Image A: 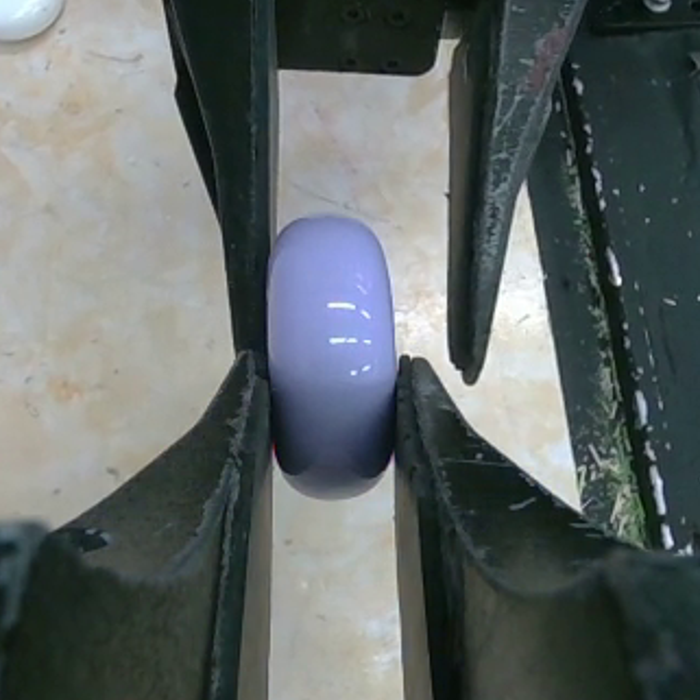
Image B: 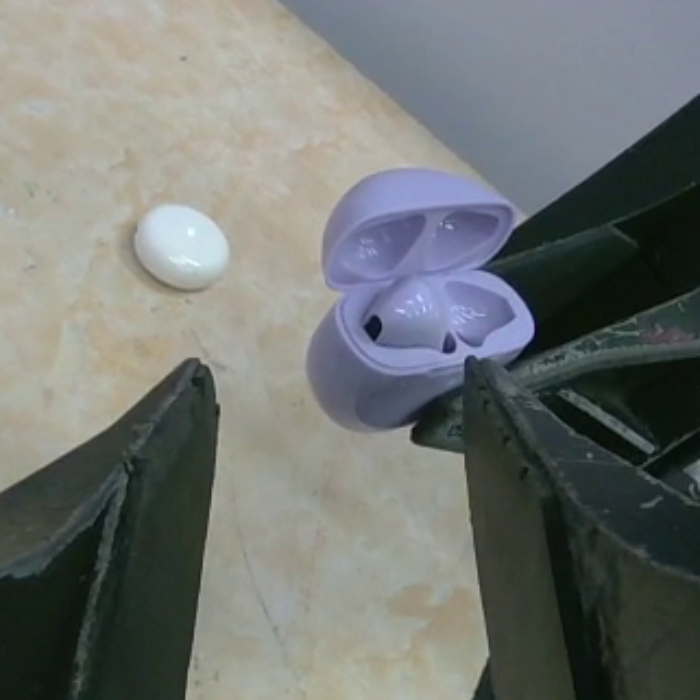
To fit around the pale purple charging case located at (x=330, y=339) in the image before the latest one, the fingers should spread 0.020 metres.
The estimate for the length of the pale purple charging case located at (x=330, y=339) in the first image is 0.047 metres.
